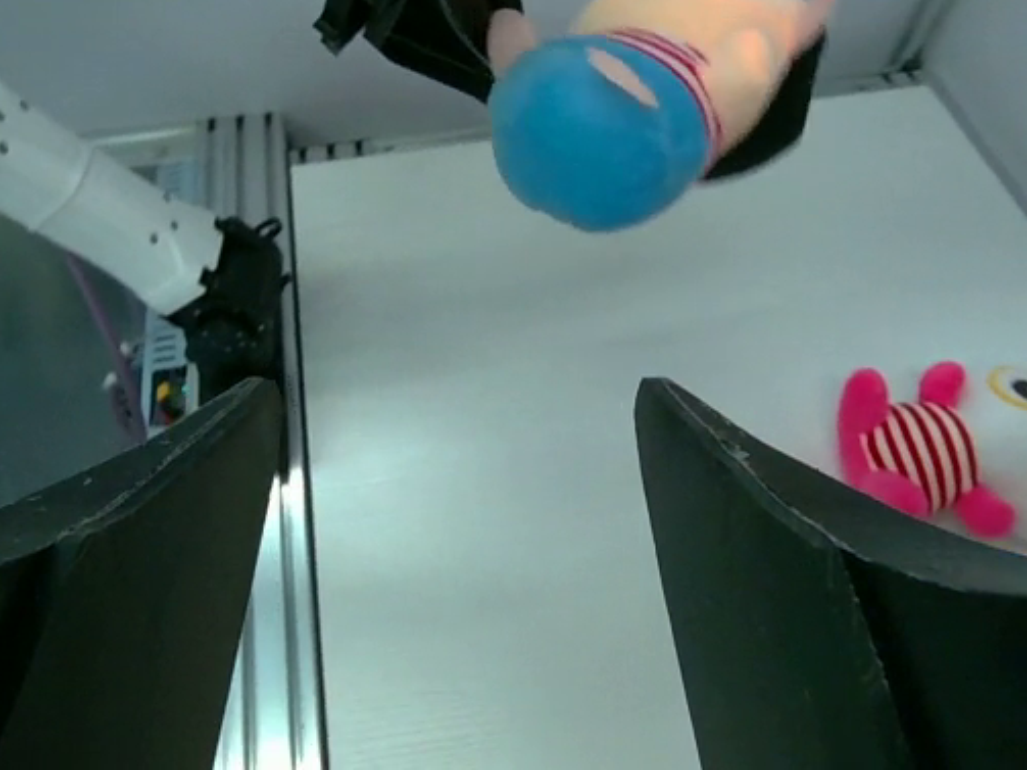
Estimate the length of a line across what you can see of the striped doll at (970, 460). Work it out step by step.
True size ~ 10.4 cm
Endpoints: (965, 524), (978, 381)
Apparent size = sqrt((978 - 965)**2 + (524 - 381)**2) = 144 px
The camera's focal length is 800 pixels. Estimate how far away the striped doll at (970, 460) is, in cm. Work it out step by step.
Distance from the camera = focal length * true size / apparent size = 800 * 10.4 / 144 = 57.8 cm
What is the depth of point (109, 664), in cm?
7.9
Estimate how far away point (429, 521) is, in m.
0.598
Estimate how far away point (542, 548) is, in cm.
58.6
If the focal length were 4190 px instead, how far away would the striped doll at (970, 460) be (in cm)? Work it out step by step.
Distance from the camera = focal length * true size / apparent size = 4190 * 10.4 / 144 = 302.6 cm
